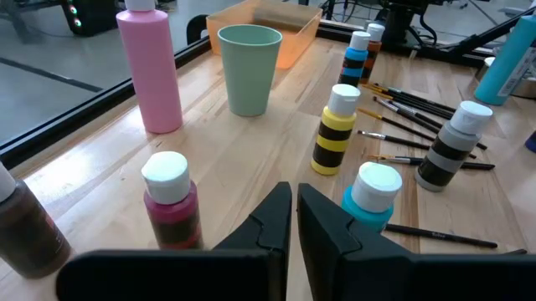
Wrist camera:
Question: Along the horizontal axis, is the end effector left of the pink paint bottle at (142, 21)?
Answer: No.

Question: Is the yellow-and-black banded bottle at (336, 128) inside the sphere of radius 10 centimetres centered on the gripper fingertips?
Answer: No.

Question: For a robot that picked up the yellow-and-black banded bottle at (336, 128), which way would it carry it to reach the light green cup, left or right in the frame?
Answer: Left.

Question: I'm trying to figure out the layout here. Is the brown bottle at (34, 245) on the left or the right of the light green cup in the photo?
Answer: Left.

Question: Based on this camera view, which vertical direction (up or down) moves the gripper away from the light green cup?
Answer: Down.

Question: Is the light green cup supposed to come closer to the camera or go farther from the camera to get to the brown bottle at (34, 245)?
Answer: Closer.

